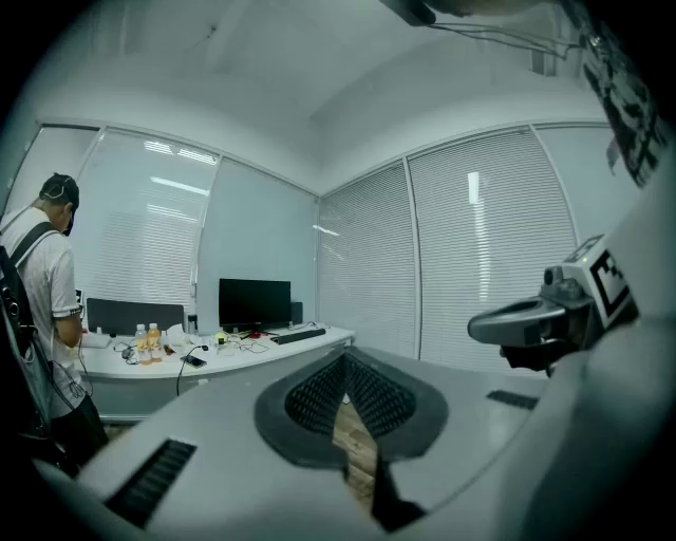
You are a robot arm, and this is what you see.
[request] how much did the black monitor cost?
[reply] can't tell from the photo
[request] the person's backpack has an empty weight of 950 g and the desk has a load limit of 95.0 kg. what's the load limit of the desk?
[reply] 95.0 kg
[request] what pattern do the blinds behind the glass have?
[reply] thin horizontal lines
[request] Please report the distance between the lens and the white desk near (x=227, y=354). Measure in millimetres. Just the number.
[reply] 735
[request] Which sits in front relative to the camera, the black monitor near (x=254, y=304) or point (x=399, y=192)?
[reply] point (x=399, y=192)
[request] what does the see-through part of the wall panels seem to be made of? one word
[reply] glass
